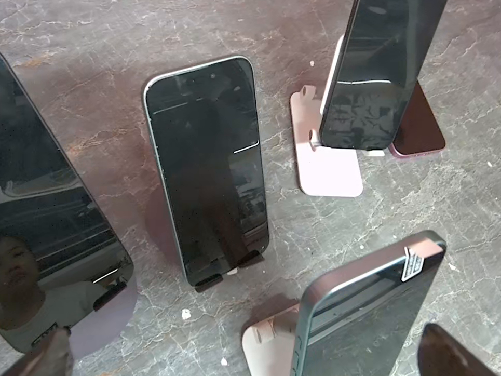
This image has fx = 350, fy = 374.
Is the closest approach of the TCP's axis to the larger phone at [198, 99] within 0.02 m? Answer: No
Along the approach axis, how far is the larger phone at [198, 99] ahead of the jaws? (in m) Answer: Close to 0.133 m.
